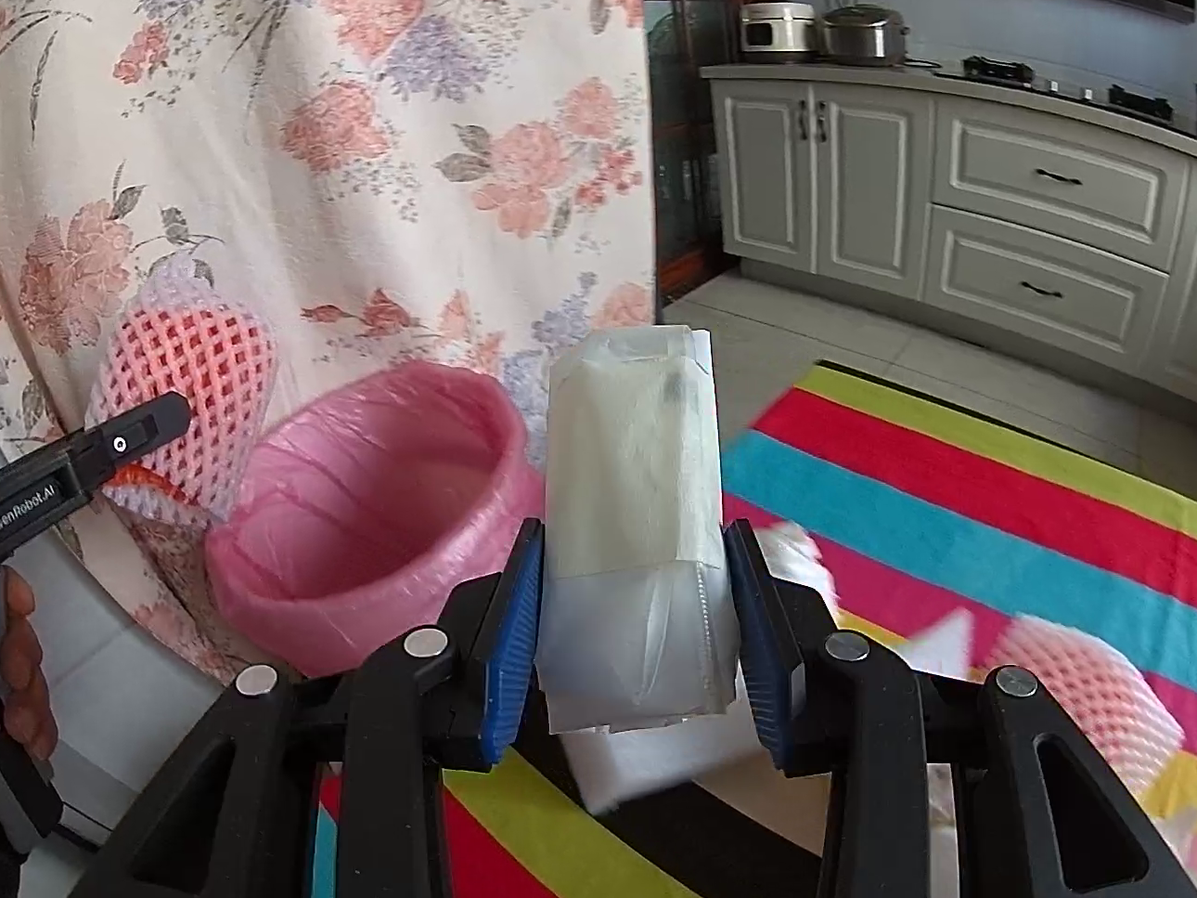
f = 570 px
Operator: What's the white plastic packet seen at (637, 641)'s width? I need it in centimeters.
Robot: 3.5 centimeters.
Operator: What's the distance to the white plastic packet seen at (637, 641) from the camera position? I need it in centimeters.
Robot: 9.9 centimeters.
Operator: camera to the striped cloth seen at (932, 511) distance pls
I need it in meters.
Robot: 0.345 meters.
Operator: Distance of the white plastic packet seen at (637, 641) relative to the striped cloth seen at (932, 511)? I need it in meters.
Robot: 0.319 meters.
